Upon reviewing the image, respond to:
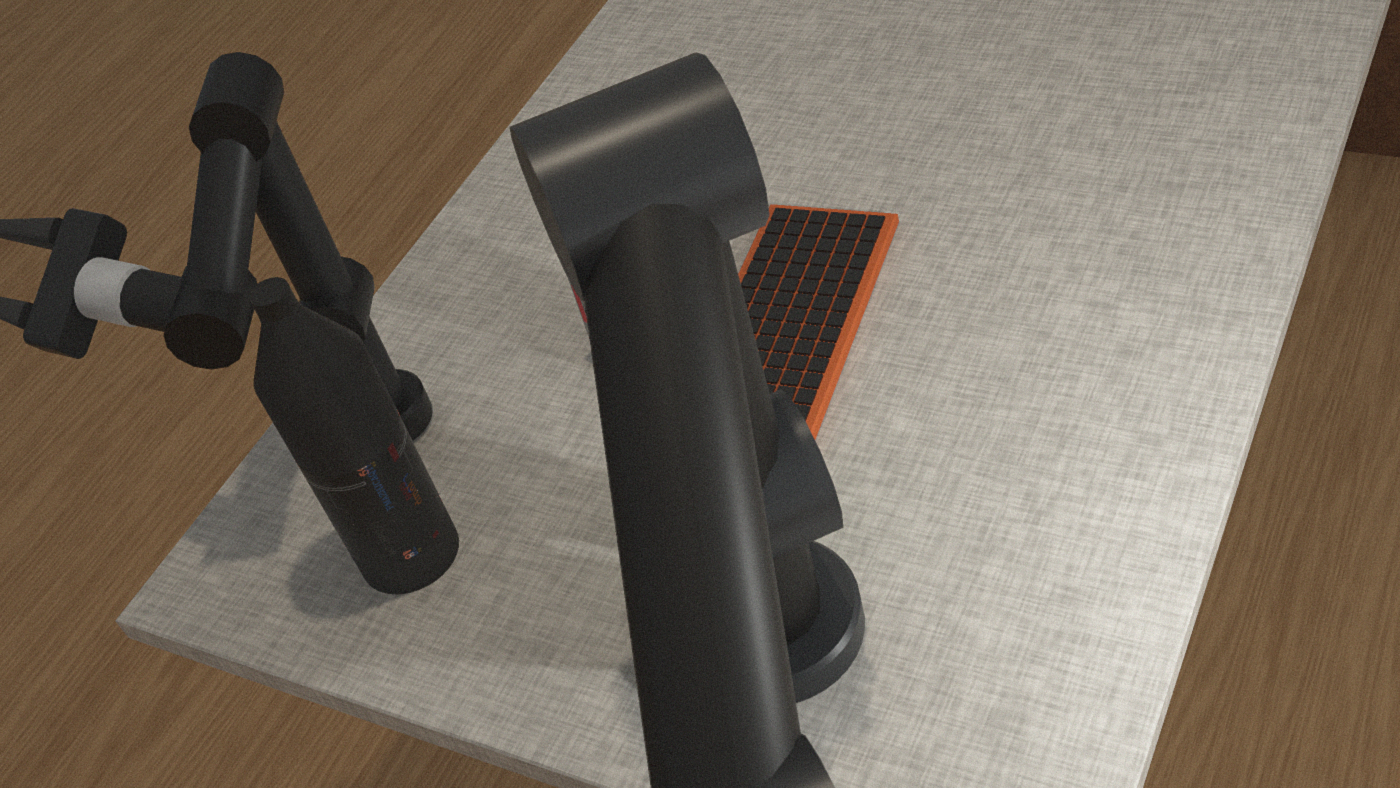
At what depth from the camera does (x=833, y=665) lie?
1.18 metres

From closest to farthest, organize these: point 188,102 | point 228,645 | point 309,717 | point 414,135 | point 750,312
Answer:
point 228,645 < point 750,312 < point 309,717 < point 414,135 < point 188,102

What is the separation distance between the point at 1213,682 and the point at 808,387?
96.0 centimetres

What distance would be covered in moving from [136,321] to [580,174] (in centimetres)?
54.0

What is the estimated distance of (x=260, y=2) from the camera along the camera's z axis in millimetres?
3781

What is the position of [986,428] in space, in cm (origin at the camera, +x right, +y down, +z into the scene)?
(24.0, 2.9, 133.6)

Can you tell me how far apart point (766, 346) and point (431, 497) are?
0.33 meters

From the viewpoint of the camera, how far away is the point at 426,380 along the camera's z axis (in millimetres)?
1516

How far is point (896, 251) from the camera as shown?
4.945ft

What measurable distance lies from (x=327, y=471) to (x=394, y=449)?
0.178 feet

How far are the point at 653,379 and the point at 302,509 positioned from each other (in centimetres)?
67.3

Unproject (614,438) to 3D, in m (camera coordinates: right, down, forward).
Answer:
(-0.047, 0.024, 0.868)

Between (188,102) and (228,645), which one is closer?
(228,645)

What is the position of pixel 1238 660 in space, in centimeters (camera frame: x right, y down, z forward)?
(70.1, 34.7, 207.7)

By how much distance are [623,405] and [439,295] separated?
77.5 cm

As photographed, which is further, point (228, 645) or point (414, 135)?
point (414, 135)

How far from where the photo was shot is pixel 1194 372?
1332mm

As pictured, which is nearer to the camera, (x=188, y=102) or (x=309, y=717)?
(x=309, y=717)

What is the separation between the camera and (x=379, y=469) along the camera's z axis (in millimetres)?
1241

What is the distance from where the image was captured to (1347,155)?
2.68 m

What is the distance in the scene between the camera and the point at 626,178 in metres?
0.88

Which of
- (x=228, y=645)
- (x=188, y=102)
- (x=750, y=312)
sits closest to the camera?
(x=228, y=645)

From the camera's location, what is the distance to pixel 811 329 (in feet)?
4.71
